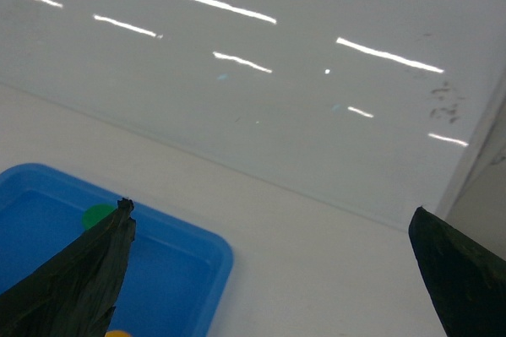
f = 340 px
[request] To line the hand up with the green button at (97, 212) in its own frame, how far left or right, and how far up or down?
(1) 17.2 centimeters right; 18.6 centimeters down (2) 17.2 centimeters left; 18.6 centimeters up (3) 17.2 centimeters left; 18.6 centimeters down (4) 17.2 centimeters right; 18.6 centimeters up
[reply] (3) 17.2 centimeters left; 18.6 centimeters down
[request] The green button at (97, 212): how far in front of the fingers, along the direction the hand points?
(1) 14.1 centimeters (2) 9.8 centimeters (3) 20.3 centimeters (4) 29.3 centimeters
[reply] (3) 20.3 centimeters
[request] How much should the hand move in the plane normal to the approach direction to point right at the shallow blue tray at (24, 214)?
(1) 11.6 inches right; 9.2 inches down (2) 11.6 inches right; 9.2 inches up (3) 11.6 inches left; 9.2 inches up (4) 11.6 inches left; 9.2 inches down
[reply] (4) 11.6 inches left; 9.2 inches down
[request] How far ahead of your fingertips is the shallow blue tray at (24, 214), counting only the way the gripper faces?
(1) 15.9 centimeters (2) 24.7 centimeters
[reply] (2) 24.7 centimeters
